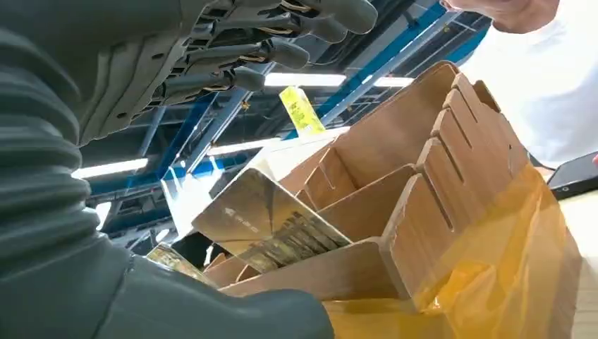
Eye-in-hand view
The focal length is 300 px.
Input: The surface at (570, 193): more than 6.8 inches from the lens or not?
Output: Yes
